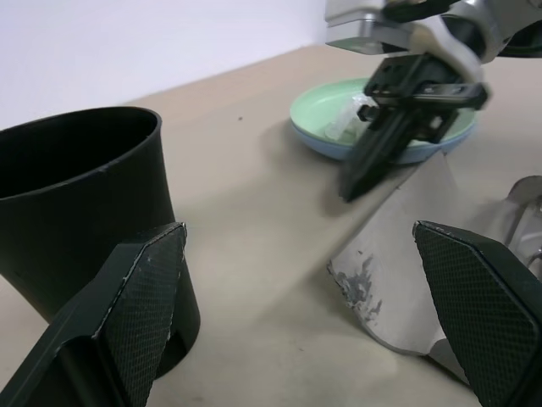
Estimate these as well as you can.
Do you think the point at (504, 236) or the point at (240, 379) is closer to the camera?
a) the point at (504, 236)
b) the point at (240, 379)
=> b
please estimate depth for the point at (122, 256)
a) 143 millimeters
b) 71 millimeters
c) 569 millimeters
d) 285 millimeters
=> b
How far is the point at (408, 79) from where the picture was taken?
a) 98 millimeters
b) 46 millimeters
c) 209 millimeters
=> c
How much distance lies between the point at (171, 242) and the point at (240, 379), point to point?
a) 41 millimeters
b) 26 millimeters
c) 101 millimeters
d) 64 millimeters
=> c
Give the depth of the point at (283, 392) relative to the camera.
a) 300 millimeters
b) 151 millimeters
c) 213 millimeters
=> b
The point at (355, 393) is how far from the point at (504, 236)?
a) 127 millimeters
b) 47 millimeters
c) 77 millimeters
d) 209 millimeters
=> a
